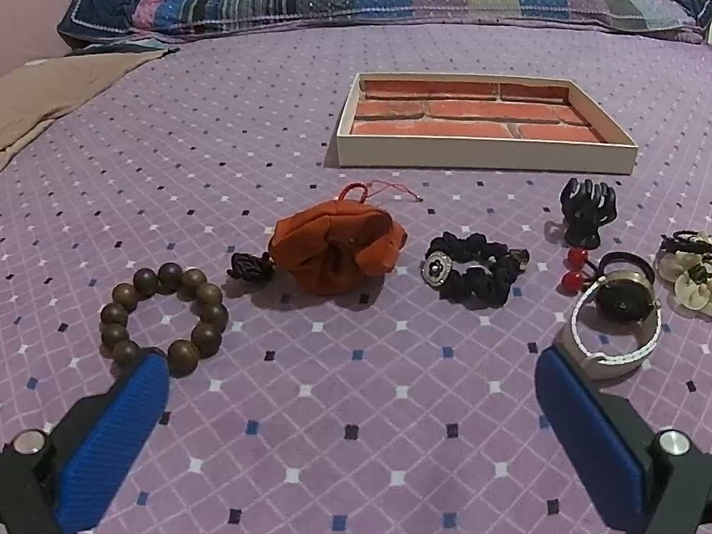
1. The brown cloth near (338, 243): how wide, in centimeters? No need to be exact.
8 cm
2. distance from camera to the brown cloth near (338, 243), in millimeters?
288 mm
